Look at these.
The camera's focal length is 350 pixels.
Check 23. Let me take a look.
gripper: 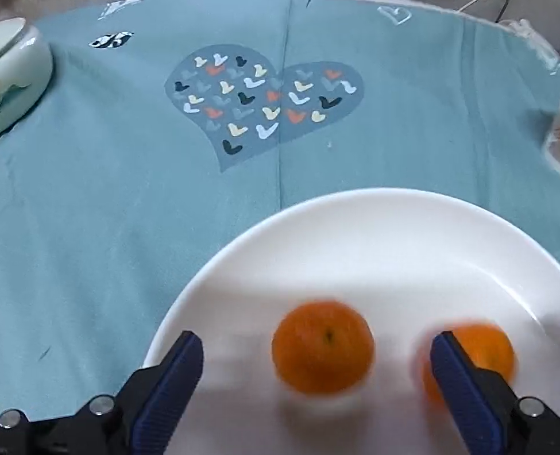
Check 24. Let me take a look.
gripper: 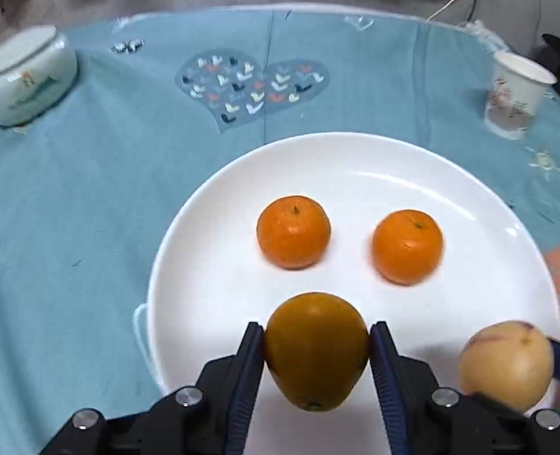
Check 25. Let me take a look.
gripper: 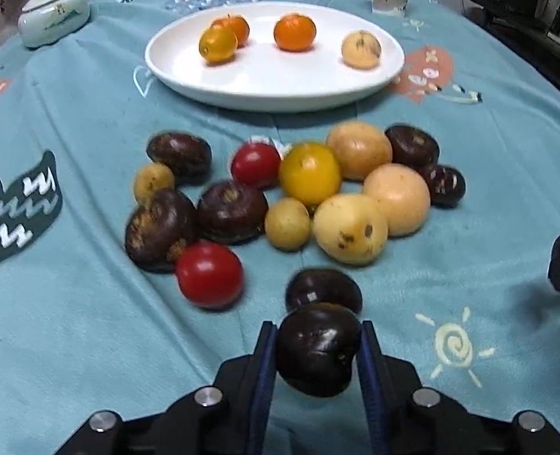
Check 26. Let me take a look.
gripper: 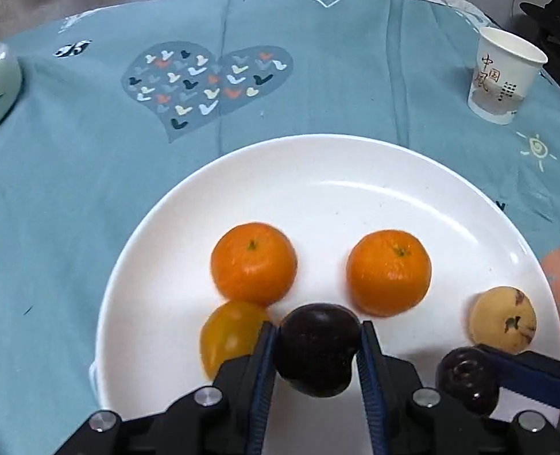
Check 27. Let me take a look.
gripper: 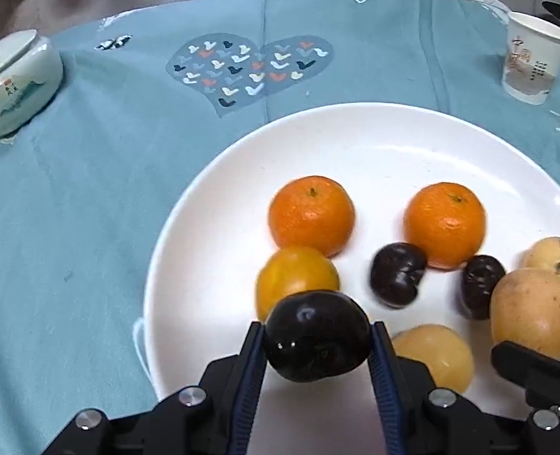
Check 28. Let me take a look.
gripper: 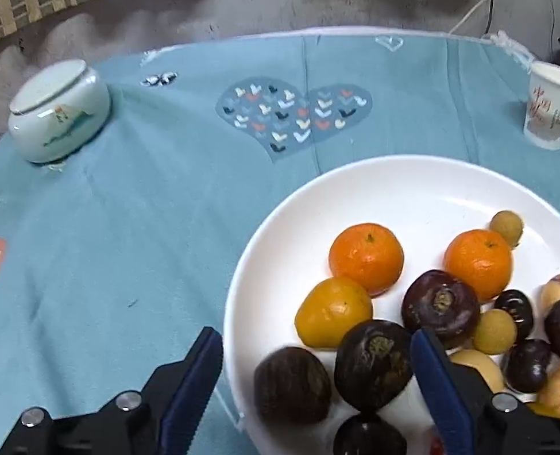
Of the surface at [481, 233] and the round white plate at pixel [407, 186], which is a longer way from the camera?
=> the round white plate at pixel [407, 186]
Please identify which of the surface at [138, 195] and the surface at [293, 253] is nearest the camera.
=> the surface at [293, 253]
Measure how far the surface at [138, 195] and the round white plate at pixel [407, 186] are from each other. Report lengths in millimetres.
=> approx. 224 mm
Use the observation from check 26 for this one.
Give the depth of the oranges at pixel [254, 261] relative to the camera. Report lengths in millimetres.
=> approx. 169 mm
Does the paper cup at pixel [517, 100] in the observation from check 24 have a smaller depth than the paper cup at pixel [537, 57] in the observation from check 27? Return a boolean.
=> false
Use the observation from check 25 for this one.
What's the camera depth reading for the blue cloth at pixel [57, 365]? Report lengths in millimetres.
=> approx. 149 mm
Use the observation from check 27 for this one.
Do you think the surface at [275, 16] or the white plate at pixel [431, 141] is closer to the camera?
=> the white plate at pixel [431, 141]
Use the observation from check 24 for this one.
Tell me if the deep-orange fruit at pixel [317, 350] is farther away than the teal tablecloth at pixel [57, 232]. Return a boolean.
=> false
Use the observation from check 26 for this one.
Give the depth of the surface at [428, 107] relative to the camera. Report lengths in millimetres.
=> approx. 295 mm
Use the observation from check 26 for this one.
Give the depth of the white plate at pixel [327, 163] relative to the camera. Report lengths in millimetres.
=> approx. 224 mm
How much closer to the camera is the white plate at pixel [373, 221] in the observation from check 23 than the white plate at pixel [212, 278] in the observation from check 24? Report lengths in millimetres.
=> 28 mm
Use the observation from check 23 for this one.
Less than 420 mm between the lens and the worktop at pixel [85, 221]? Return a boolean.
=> true
